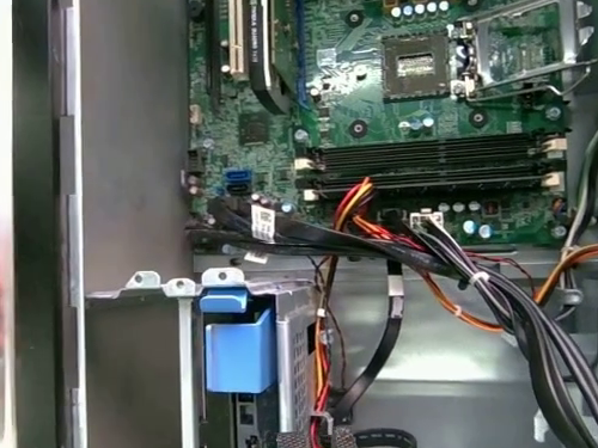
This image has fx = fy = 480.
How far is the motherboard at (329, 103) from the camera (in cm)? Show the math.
True span ~ 24.6 cm
Endpoints: (190, 102), (567, 106)
Span in the image = sqrt((567 - 190)**2 + (106 - 102)**2) = 377 px
Distance from the camera = focal length * true span / span in the image = 480 * 24.6 / 377 = 31.3 cm
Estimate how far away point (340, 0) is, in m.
0.32
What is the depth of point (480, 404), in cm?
31.0
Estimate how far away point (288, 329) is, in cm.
19.4
